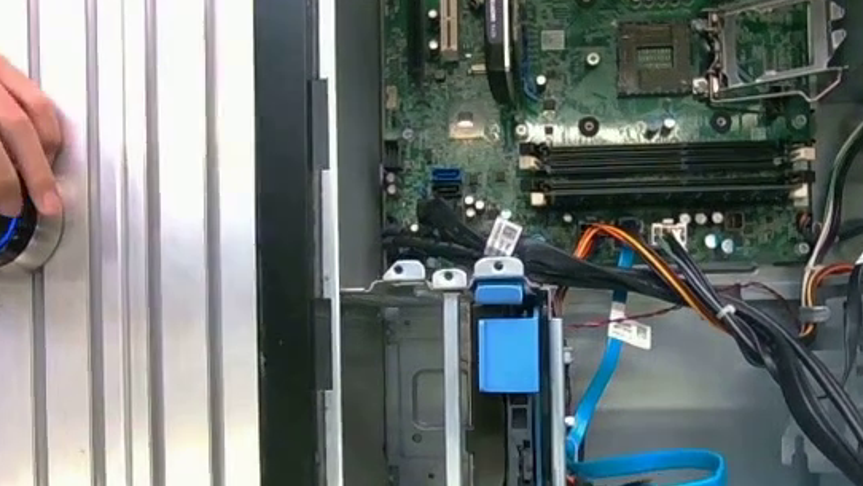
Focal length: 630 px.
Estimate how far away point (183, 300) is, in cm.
39.8
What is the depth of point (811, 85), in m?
0.34
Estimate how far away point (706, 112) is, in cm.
35.8
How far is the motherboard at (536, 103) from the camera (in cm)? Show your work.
True span: about 24.1 cm
Edges: (384, 103), (809, 103)
Span in the image = 809 - 384 = 425 px
Distance = focal length * true span / span in the image = 630 * 24.1 / 425 = 35.7 cm
